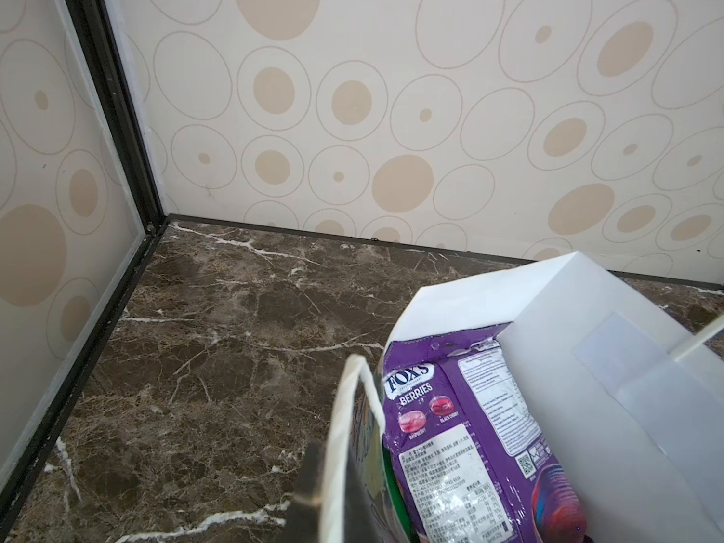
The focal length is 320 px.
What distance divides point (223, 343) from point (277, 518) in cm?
19.9

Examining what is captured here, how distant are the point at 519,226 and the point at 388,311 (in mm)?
326

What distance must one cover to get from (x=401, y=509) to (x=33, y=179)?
45.6 cm

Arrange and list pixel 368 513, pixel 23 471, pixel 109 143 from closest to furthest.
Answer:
pixel 368 513 < pixel 23 471 < pixel 109 143

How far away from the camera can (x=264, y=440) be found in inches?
13.73

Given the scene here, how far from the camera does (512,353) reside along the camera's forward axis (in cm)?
24.8

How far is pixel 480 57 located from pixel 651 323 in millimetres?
386

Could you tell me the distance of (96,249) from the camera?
0.43 meters

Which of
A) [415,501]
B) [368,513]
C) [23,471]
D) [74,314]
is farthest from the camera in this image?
[74,314]

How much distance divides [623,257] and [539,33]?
491 millimetres

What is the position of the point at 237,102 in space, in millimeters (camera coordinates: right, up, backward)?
(-182, 228, -453)

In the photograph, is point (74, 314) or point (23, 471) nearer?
point (23, 471)

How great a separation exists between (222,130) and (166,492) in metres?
0.45

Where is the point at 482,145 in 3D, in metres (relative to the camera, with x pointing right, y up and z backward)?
(0.187, 0.186, -0.536)

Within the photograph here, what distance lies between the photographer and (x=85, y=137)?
0.39m

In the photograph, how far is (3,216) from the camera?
280mm

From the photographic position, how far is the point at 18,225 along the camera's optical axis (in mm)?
297

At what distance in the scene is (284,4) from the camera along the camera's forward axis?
15.12 inches

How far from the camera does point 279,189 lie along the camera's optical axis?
55.4cm

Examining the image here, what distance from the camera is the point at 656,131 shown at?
54.1 centimetres

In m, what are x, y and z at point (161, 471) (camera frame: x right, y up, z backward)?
(-0.205, -0.191, -0.305)

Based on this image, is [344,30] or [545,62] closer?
[344,30]
